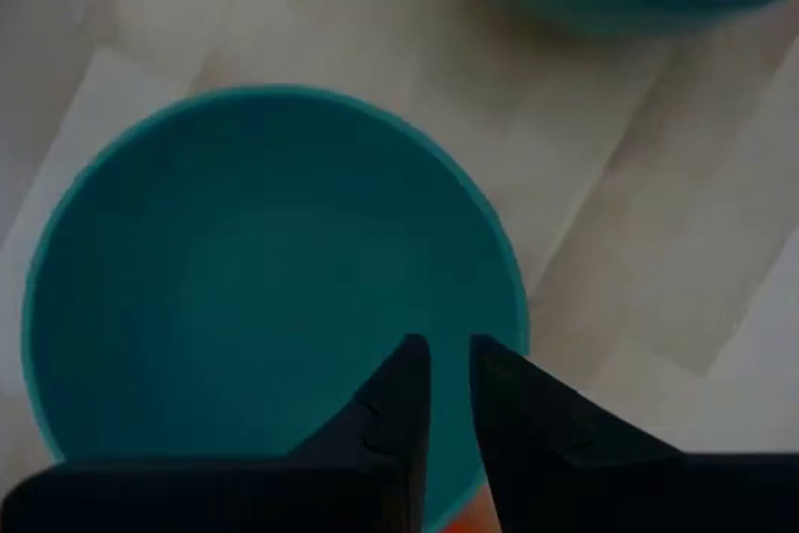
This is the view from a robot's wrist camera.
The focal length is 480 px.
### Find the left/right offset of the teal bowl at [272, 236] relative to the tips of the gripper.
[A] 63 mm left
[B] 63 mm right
[A]

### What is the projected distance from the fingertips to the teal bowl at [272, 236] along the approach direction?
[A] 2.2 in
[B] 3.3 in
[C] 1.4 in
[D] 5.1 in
[B]

